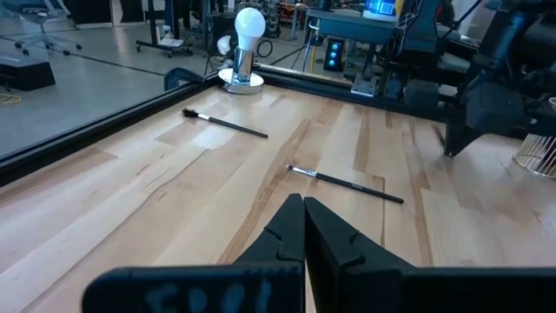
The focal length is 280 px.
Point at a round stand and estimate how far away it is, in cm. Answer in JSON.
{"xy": [254, 88], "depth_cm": 57.7}
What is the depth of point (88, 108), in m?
2.277
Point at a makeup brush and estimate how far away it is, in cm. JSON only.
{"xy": [189, 113], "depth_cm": 45.4}
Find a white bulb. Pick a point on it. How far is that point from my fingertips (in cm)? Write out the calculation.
Where the fingertips would meet: at (306, 208), depth: about 11.0 cm
White bulb: at (249, 22), depth: about 52.4 cm
Forward = object depth - fingertip depth = 52.4 - 11.0 = 41.4 cm
Right of the fingertips: about -6.8 cm
Down from the fingertips: about -27.5 cm
Straight-line distance = sqrt(forward^2 + right^2 + down^2) = sqrt(41.4^2 + (-6.8)^2 + (-27.5)^2) = 50.2 cm
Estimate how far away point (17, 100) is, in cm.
224.8
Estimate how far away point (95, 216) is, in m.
0.253
